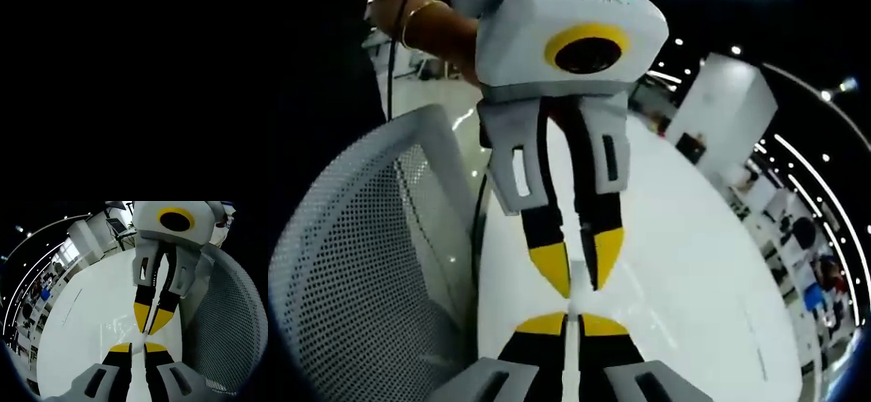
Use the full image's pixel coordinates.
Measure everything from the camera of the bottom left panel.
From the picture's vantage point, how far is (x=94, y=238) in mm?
3505

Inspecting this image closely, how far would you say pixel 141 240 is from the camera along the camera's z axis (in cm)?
9.0

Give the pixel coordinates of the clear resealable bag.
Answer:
(120, 328)

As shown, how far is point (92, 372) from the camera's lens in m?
0.041

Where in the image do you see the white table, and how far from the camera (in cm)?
(84, 327), 31.2 cm

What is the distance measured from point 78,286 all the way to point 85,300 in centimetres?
33.5

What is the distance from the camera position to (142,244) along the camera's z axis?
92mm

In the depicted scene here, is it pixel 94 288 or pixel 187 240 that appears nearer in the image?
pixel 187 240

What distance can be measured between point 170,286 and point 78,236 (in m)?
5.261

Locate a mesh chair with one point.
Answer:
[225,322]

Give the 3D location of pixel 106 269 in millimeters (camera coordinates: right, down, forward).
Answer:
(-219, -233, 587)

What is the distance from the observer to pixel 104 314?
1.027ft

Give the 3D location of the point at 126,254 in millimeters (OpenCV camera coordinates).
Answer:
(-76, -389, 648)

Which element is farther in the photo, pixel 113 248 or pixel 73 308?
pixel 113 248

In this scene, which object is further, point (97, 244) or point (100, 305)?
point (97, 244)

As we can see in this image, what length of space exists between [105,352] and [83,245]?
16.811ft

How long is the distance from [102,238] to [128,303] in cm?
542.8

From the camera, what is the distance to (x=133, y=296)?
0.320 meters

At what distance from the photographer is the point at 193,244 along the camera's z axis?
63 mm

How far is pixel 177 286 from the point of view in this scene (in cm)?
9.9
